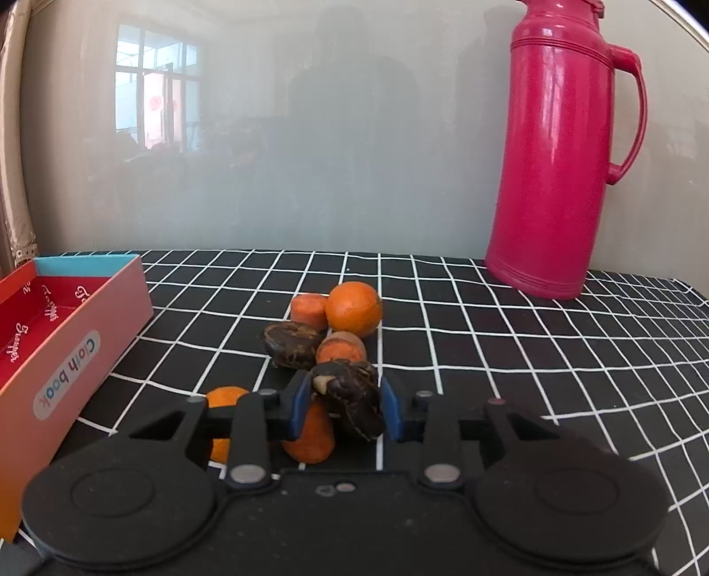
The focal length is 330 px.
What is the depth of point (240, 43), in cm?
31.1
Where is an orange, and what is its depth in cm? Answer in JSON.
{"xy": [353, 306], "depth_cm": 23.0}
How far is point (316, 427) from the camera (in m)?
0.15
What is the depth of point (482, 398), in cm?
19.6
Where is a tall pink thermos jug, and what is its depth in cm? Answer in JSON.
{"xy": [557, 169], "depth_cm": 26.7}
